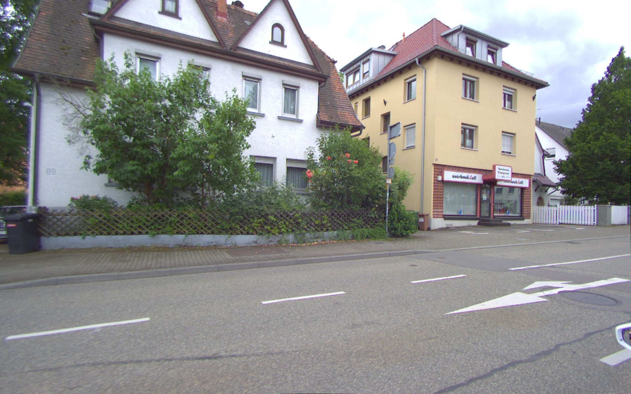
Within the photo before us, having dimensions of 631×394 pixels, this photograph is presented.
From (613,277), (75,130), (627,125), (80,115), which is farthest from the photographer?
(627,125)

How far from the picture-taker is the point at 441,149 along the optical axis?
1800cm

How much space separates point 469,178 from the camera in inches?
746

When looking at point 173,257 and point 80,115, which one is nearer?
point 173,257

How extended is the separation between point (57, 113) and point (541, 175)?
3738cm

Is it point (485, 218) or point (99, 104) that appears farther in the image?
point (485, 218)

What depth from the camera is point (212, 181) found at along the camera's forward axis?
9.68m

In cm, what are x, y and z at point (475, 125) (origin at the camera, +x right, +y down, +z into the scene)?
(941, -422, 1934)

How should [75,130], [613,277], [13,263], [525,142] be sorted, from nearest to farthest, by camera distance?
1. [613,277]
2. [13,263]
3. [75,130]
4. [525,142]

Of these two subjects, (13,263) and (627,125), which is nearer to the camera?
(13,263)

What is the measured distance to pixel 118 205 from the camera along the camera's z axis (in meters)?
11.0

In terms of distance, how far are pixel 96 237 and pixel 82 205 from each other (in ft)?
4.31

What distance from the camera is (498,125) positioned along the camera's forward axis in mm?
20253

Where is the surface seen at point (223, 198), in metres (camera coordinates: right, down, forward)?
(-2.97, -0.03, 10.20)

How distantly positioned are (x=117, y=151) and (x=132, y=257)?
2.96m

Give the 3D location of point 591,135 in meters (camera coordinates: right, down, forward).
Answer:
(20.40, -4.56, 24.14)

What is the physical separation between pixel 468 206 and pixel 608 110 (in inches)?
620

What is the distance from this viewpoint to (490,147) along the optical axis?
65.5 ft

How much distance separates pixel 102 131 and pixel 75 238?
3451 millimetres

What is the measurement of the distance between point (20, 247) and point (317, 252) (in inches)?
315

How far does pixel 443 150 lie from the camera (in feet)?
59.2

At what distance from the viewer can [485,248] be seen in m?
10.6

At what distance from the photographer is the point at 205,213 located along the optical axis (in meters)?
9.98
